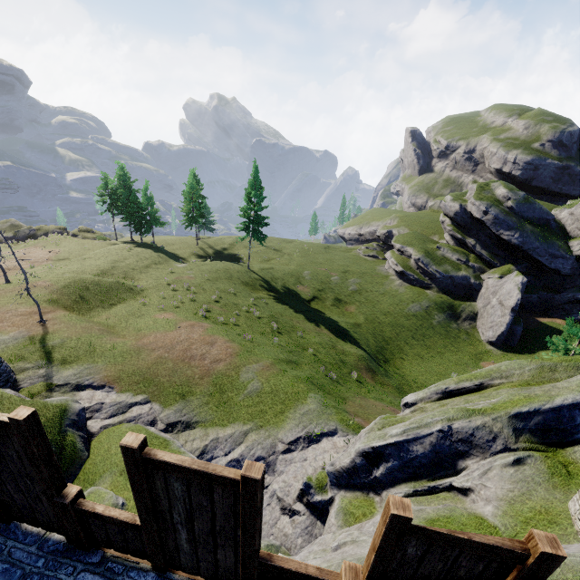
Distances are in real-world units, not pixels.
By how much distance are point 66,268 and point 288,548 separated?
3956 centimetres

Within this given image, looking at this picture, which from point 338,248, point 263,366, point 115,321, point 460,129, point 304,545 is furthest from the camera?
point 460,129

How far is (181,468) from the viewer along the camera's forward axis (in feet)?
7.55

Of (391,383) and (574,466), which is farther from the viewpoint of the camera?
(391,383)

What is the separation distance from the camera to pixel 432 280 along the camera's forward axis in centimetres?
4381

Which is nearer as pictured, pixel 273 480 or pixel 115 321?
pixel 273 480

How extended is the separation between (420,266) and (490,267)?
9.58m

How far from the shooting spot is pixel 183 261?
156 feet

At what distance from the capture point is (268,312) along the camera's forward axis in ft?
110

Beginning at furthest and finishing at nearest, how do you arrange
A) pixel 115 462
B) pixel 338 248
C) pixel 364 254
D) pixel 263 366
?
pixel 338 248, pixel 364 254, pixel 263 366, pixel 115 462

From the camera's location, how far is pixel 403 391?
28.4 metres

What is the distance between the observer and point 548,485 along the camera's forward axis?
7328 millimetres

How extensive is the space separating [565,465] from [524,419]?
126 cm

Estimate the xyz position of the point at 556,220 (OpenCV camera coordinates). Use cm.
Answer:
(3684, -957, 4003)

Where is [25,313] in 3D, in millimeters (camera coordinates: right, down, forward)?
(-21208, 1855, 23281)

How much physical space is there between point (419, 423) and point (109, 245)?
186 feet

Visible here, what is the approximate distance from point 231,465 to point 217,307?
18248mm

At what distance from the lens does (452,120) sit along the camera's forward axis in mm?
75062

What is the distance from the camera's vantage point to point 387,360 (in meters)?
33.2

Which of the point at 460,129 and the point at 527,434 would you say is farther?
the point at 460,129

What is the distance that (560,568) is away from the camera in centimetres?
504

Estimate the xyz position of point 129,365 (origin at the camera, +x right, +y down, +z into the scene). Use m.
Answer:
(-10.92, 5.14, 19.69)

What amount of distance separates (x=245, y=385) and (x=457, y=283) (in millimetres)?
36905
